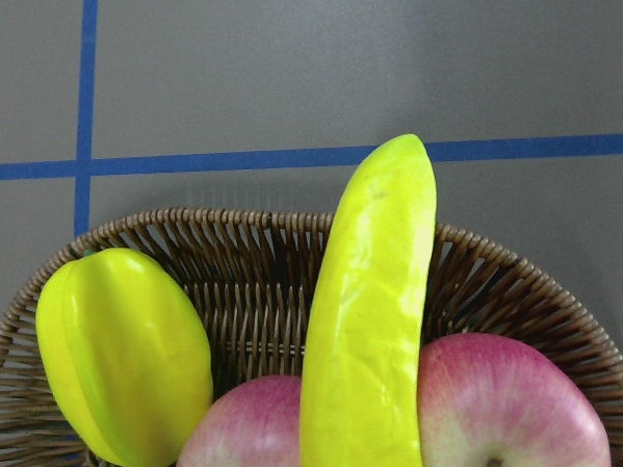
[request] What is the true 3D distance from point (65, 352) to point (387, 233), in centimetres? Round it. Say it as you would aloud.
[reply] Fourteen centimetres
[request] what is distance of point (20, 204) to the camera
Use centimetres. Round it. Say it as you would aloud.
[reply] Thirty centimetres
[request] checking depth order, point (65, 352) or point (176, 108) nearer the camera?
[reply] Point (65, 352)
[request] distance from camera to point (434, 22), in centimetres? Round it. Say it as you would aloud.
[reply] Twenty-five centimetres
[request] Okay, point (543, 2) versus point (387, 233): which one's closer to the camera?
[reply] Point (387, 233)
